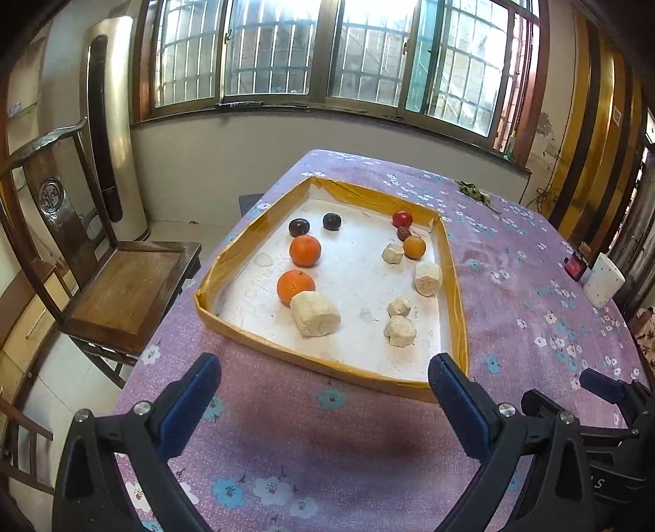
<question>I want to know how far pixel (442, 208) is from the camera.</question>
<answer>approx. 49.8 centimeters</answer>
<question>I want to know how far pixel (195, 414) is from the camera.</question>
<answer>approx. 7.7 centimeters</answer>
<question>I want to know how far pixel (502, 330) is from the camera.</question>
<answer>approx. 24.8 centimeters</answer>
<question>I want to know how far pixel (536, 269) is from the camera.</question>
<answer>approx. 37.2 centimeters</answer>
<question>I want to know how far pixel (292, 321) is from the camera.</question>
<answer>approx. 22.5 centimeters</answer>
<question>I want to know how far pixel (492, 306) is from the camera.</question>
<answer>approx. 28.0 centimeters</answer>
